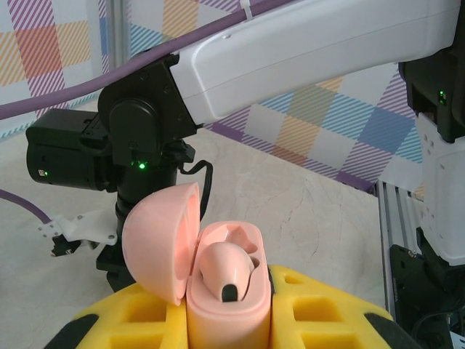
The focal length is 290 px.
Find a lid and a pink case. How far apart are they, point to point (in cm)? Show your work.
Lid: at (160, 243), depth: about 6.0 cm
Pink case: at (227, 313), depth: about 5.9 cm
Gap in the image plane: about 2.0 cm
Depth gap = 6.0 - 5.9 = 0.1 cm
Straight-line distance = sqrt(gap in the image plane^2 + depth gap^2) = sqrt(2.0^2 + 0.1^2) = 2.0 cm
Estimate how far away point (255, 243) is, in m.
0.08
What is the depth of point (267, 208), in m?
0.53
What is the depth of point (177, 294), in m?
0.06
